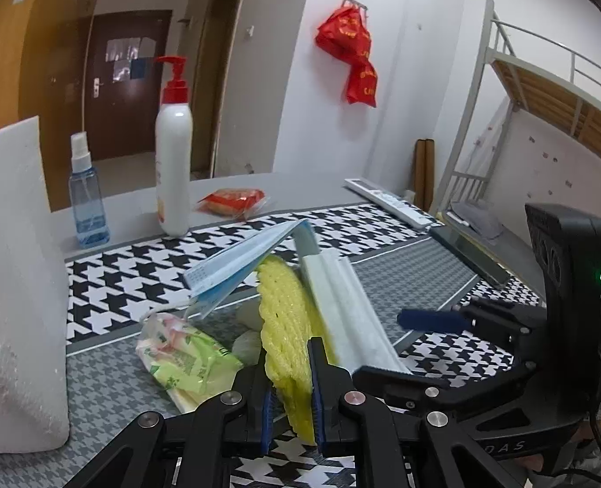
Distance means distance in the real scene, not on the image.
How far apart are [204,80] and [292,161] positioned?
159.1 centimetres

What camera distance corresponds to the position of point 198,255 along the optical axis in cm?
26.6

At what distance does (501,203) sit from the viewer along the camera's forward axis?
1.794 meters

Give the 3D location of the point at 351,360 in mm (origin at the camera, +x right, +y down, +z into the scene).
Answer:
(28, 63, 137)

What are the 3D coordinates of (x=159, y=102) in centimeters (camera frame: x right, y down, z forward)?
(-179.9, -191.0, 285.2)

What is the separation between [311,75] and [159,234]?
128.9 centimetres

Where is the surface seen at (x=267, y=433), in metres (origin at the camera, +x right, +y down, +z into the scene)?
(-0.009, 0.053, 0.062)

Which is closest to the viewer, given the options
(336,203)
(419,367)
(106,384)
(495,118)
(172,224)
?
(106,384)

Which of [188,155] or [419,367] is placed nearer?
[419,367]

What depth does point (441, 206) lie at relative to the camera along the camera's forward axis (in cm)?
140.6

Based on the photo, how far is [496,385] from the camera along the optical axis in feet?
0.295

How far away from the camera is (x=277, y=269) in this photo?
0.497 feet

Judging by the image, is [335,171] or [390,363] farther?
[335,171]

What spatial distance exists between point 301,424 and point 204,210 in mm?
313

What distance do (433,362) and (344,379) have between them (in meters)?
0.164

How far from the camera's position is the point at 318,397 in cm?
7.7

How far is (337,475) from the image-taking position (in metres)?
0.114

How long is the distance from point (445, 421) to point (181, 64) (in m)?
0.322

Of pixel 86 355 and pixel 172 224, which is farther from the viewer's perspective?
pixel 172 224

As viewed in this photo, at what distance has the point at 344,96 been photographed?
4.595 ft

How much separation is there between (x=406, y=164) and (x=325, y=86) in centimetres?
112.3

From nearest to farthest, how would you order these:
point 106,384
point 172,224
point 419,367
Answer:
1. point 106,384
2. point 419,367
3. point 172,224

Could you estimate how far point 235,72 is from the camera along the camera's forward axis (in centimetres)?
154.9
